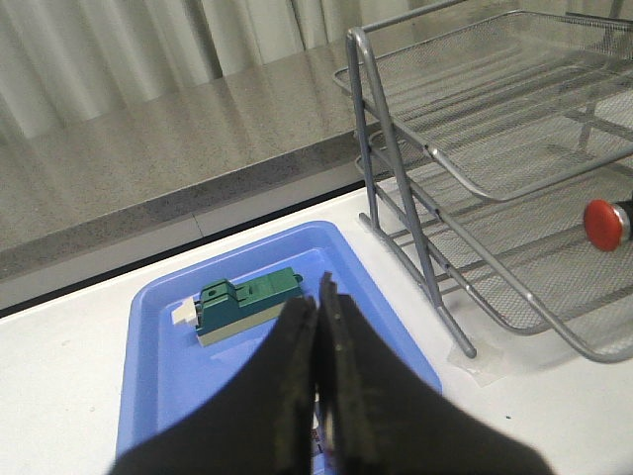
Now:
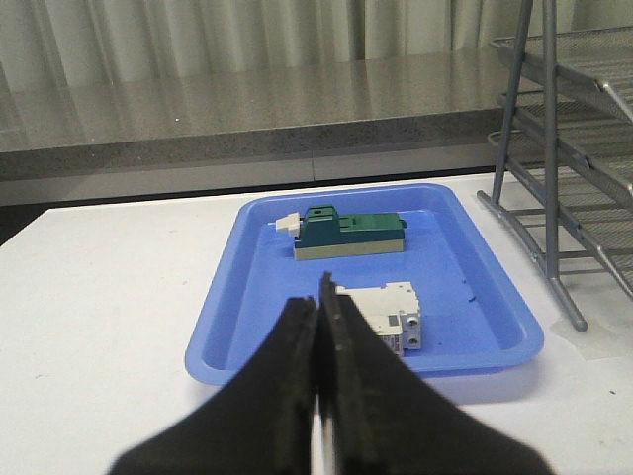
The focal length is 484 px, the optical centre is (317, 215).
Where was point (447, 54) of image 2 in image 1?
[303, 57]
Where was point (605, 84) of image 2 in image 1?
[434, 151]
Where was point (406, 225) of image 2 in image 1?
[300, 278]
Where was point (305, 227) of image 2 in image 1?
[202, 313]
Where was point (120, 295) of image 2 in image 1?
[25, 445]
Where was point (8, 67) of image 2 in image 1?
out of view
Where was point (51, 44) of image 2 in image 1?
out of view
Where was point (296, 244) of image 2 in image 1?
[198, 332]
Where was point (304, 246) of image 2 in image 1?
[206, 332]
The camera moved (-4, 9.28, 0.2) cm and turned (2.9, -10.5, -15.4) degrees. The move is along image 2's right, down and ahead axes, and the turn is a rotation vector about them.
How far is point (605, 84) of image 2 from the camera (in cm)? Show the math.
Match in image 1: (434, 151)
Lens distortion: small
Corrected for the turn = (434, 151) rotated by (-2.9, 10.5, 15.4) degrees = (542, 220)
Parallax in y = 220 - 84 = 136 px
Pixels from centre = 220 - 215 = 5 px
Depth = (focal length * move down - pixels from centre * move ahead) / parallax = (484 * 9.28 - 5 * 0.2) / 136 = (4491.52 - 1) / 136 = 4490.52 / 136 = 33.0 cm
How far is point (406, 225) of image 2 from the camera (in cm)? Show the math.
Match in image 1: (300, 278)
Lens distortion: small
Corrected for the turn = (300, 278) rotated by (-2.9, 10.5, 15.4) degrees = (369, 308)
Parallax in y = 308 - 225 = 83 px
Pixels from centre = 308 - 215 = 93 px
Depth = (focal length * move down - pixels from centre * move ahead) / parallax = (484 * 9.28 - 93 * 0.2) / 83 = (4491.52 - 18.6) / 83 = 4472.92 / 83 = 53.9 cm
